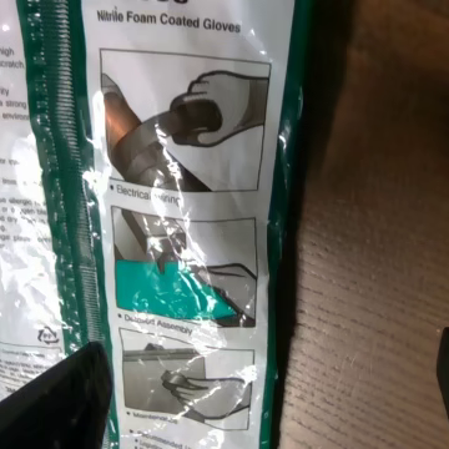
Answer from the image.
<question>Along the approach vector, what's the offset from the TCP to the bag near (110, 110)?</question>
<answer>2.0 inches</answer>
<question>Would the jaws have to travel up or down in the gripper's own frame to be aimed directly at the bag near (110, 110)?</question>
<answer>up</answer>
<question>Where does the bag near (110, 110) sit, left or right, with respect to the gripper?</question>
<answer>left</answer>
